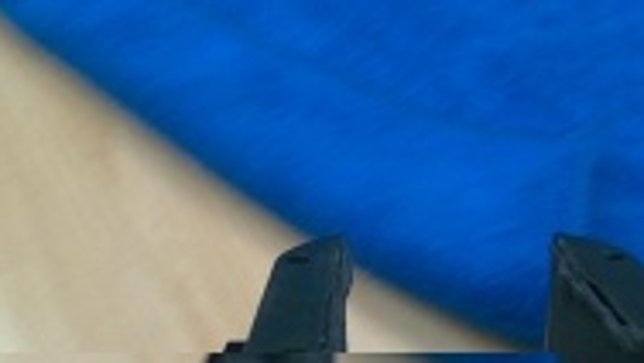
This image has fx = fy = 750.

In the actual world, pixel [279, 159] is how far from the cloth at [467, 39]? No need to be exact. 8 centimeters
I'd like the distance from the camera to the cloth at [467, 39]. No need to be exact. 25 centimeters
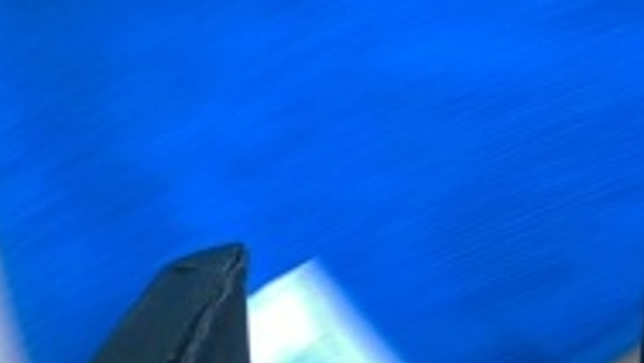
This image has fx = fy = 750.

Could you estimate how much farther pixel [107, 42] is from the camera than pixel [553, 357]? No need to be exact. 6 centimeters
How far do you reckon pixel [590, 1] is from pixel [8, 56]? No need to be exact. 14 centimeters
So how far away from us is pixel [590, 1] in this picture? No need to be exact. 18 centimeters
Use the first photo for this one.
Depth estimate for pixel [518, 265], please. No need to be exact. 18 centimeters
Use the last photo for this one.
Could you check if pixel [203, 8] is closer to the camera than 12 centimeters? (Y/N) N
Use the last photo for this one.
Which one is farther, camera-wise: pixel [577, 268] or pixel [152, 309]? pixel [577, 268]
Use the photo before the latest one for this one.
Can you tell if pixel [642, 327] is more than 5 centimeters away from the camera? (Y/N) Y
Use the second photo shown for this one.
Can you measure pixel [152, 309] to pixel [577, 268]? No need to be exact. 9 centimeters
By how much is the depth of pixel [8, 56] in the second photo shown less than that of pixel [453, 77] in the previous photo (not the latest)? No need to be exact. 5 centimeters
